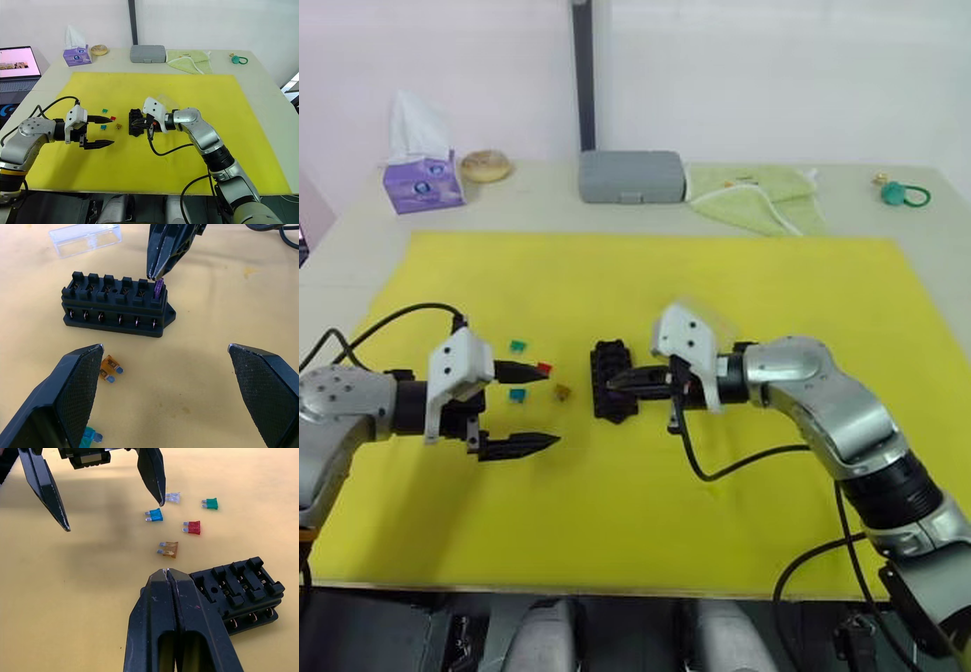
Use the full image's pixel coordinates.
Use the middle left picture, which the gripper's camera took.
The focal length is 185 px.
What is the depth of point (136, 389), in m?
0.139
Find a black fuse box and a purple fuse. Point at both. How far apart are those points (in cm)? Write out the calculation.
Black fuse box: pixel (117, 308), depth ≈ 16.0 cm
Purple fuse: pixel (159, 288), depth ≈ 15.5 cm
Difference in the image plane ≈ 4.0 cm
Depth difference = 16.0 - 15.5 = 0.5 cm
Distance = sqrt(difference in the image plane^2 + depth difference^2) = sqrt(4.0^2 + 0.5^2) = 4.0 cm
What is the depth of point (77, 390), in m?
0.068
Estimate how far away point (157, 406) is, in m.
0.132
